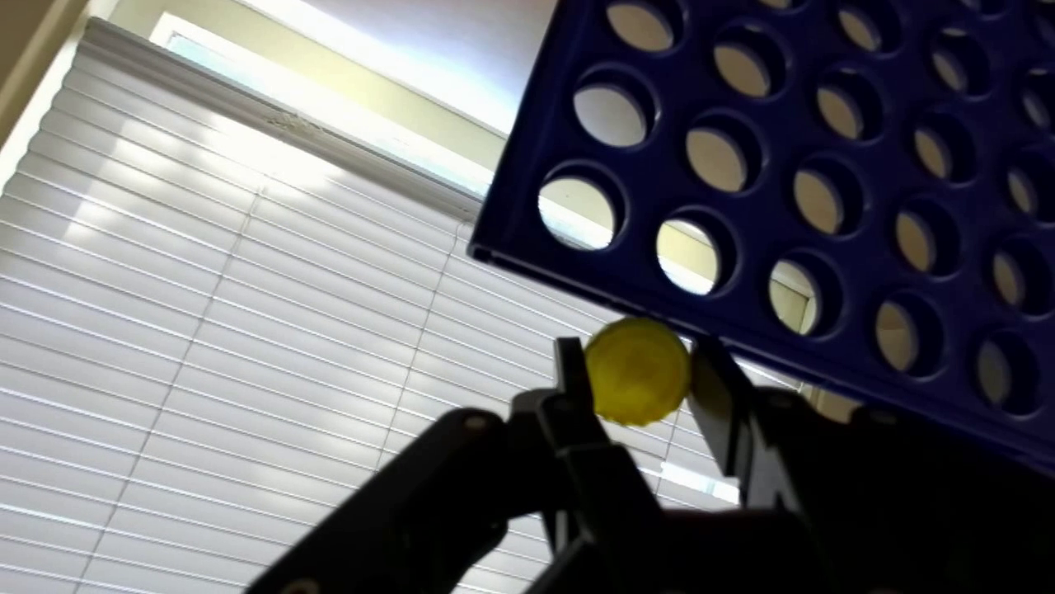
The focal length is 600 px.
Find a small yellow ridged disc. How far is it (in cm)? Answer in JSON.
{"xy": [635, 351], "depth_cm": 14.7}
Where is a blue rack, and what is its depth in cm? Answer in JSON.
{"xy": [983, 112], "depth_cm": 16.6}
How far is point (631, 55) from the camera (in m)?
0.155
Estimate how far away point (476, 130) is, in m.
0.692
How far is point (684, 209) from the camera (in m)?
0.154
